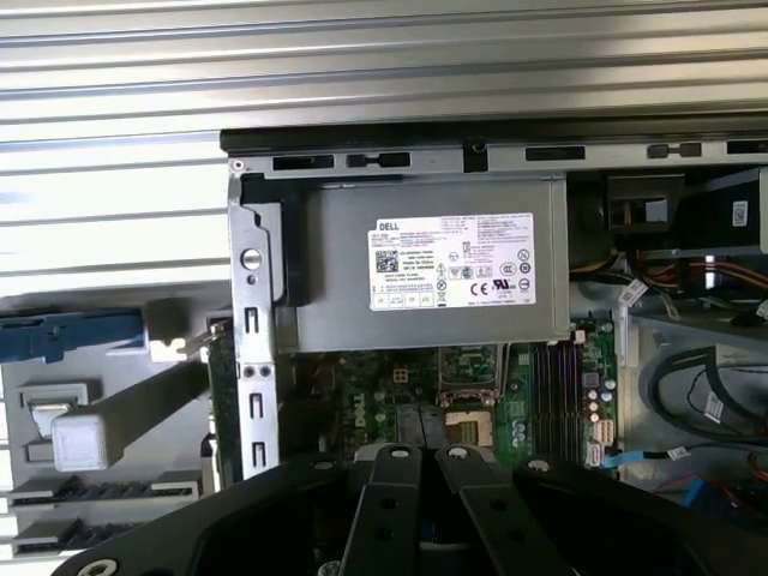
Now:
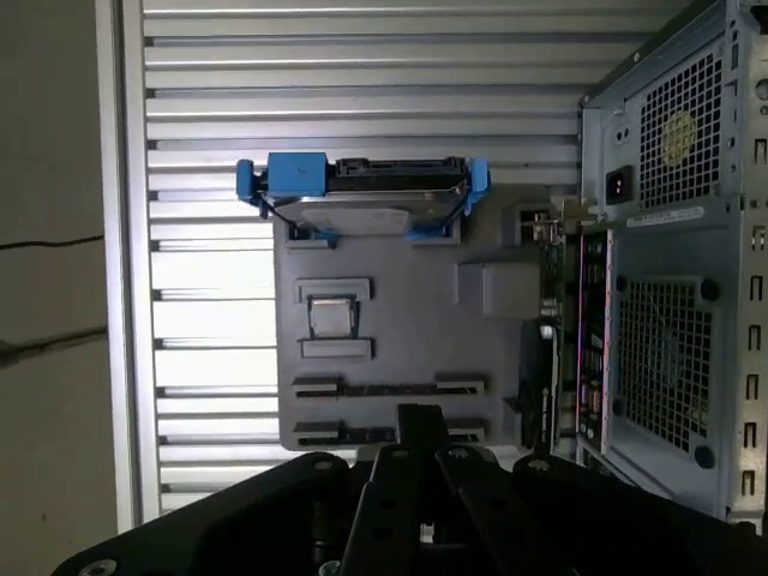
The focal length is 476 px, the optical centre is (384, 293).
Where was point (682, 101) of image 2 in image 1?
hidden
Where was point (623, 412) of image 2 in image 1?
hidden
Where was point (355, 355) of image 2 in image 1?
hidden
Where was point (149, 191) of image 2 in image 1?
out of view
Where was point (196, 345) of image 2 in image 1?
out of view
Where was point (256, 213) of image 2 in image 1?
out of view
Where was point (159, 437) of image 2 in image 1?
out of view
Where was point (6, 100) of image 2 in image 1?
out of view
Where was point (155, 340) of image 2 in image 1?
out of view
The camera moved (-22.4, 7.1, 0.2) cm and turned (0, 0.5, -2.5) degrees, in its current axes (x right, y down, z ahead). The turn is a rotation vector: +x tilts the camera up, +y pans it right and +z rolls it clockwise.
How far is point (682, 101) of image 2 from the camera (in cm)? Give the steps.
Same point in image 1: hidden, so can't triangulate
Estimated depth ≈ 27.0 cm
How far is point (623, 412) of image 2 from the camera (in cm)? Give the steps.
Same point in image 1: hidden, so can't triangulate
Estimated depth ≈ 30.4 cm
